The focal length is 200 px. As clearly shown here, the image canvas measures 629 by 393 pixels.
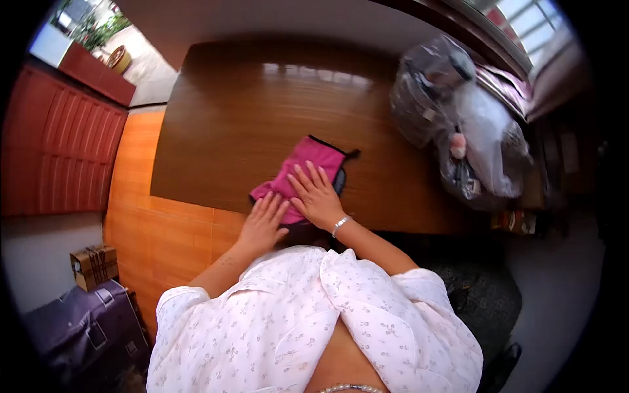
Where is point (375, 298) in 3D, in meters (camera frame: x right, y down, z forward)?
(0.087, 0.131, 0.216)

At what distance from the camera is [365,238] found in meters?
0.424

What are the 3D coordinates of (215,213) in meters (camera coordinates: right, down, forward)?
(-0.641, 0.143, 1.330)

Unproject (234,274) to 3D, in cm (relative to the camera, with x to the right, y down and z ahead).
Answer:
(-14.3, 16.3, 36.7)

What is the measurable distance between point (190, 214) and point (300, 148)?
113.4 cm

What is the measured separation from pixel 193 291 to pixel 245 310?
0.519ft

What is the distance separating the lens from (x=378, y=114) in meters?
0.524

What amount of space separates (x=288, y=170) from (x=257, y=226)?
15.8cm

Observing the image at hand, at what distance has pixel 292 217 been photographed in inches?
19.95

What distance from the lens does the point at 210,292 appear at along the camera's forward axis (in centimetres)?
33.2

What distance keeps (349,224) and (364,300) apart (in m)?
0.241

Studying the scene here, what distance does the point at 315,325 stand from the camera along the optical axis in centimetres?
15.8

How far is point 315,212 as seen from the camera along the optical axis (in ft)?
1.592

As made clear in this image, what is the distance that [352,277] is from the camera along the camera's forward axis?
26.7cm

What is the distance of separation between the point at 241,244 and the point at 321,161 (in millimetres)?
289

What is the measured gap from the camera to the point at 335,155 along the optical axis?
0.524 m

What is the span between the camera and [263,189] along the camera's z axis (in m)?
0.506

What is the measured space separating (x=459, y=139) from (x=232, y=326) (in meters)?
0.645
